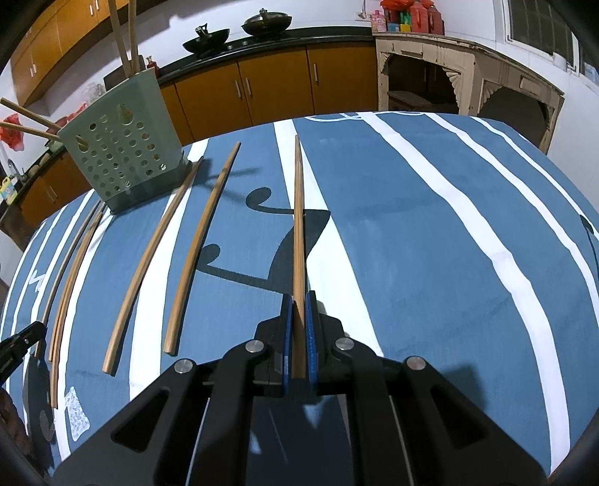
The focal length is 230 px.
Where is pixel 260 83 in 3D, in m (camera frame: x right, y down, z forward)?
(-0.218, -0.894, 1.061)

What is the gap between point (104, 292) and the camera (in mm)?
154

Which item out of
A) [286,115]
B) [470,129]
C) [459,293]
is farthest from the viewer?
[286,115]

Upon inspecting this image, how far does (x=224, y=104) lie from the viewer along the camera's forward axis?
1116 mm

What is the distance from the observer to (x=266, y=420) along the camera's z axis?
0.091 meters

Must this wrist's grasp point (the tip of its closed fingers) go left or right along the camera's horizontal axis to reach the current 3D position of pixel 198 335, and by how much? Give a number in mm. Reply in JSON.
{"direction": "left", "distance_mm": 64}

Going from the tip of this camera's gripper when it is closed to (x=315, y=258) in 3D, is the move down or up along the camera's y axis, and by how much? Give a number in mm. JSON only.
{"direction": "up", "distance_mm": 26}

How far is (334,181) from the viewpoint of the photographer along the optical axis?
0.676 ft

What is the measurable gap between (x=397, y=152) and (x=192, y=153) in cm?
27.8

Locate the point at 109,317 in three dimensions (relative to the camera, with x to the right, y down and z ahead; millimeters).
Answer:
(-160, 63, 137)

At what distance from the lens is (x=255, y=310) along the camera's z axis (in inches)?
5.27

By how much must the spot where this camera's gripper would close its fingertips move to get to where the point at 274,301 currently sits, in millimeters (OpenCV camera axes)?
(-16, -1, 7)

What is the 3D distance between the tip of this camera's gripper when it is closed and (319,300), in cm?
1.2

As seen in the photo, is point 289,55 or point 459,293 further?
point 289,55

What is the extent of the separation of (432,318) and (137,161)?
1.005 feet

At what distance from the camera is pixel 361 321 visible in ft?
0.396

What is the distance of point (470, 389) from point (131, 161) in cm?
35.3

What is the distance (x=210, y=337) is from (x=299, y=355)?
5.6 cm

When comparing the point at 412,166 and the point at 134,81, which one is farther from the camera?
the point at 412,166

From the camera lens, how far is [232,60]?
3.029ft

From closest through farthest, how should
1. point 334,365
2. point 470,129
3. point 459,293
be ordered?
point 334,365
point 459,293
point 470,129

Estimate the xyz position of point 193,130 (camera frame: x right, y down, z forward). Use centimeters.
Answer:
(-64.9, -69.1, 119.1)

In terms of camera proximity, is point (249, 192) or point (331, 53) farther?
point (331, 53)

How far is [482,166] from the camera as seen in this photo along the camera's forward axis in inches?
8.11

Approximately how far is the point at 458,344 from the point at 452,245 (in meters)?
0.075

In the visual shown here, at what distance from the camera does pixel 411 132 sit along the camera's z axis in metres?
0.267

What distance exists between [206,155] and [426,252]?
28.8 centimetres
